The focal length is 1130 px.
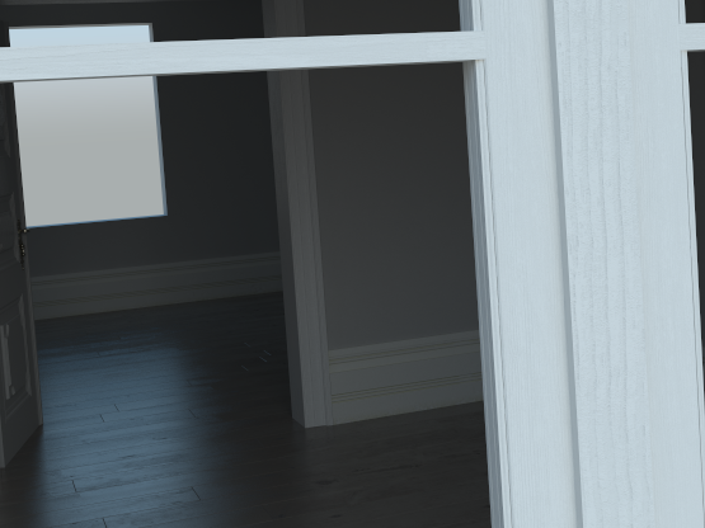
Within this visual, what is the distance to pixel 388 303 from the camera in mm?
5553

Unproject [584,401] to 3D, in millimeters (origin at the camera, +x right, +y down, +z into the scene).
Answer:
(149, 88, 721)

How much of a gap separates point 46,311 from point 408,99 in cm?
509

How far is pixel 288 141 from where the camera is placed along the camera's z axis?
5.30 meters

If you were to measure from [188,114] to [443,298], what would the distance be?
15.8ft

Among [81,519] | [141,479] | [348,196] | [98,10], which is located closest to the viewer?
[81,519]

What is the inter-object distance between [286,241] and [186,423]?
1.07 meters

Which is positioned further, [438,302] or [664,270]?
[438,302]

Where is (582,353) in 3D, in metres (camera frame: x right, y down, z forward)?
(0.15, 0.06, 0.72)

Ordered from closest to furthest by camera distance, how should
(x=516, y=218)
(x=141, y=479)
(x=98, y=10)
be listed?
(x=516, y=218) → (x=141, y=479) → (x=98, y=10)

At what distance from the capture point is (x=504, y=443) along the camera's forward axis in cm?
71

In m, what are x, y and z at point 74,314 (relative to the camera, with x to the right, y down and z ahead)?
(-2.34, 0.42, 9.63)

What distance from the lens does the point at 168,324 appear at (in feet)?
28.9

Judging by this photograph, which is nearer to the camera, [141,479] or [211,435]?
[141,479]

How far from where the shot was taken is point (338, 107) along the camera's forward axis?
17.6ft

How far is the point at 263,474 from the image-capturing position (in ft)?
15.7

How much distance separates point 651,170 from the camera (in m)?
0.73

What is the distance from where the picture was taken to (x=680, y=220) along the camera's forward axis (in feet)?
2.43

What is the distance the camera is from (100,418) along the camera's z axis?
19.6 feet

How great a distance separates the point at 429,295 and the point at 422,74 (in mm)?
1097

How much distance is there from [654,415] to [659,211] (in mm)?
136

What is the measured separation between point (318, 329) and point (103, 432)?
1209 millimetres

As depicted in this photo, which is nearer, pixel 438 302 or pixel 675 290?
pixel 675 290
